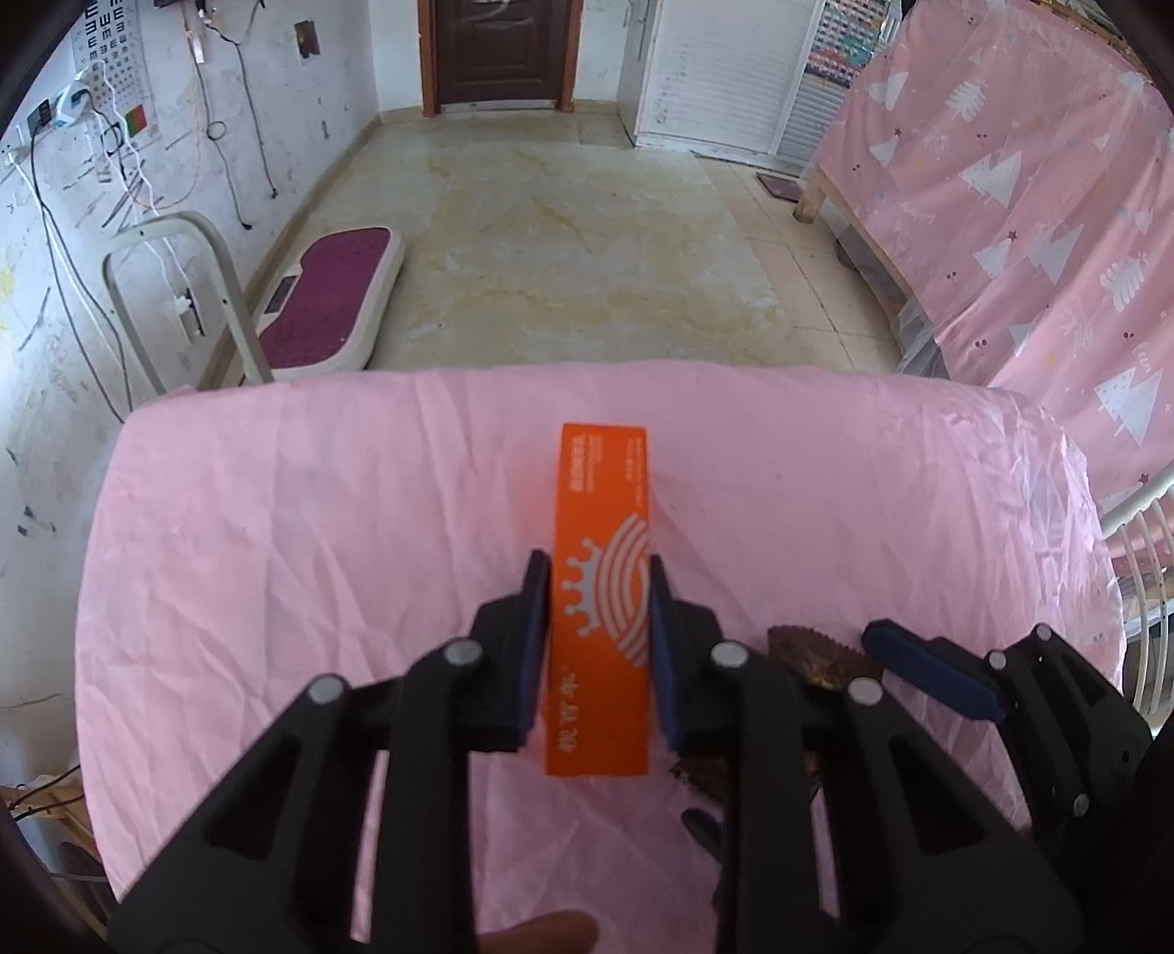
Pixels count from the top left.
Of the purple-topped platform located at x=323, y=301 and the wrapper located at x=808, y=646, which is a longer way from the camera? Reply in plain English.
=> The purple-topped platform sits farther back.
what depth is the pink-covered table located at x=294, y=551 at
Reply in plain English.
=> The camera is 11.7 cm from the pink-covered table located at x=294, y=551.
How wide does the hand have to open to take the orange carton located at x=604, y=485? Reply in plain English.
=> Roughly 2.3 cm.
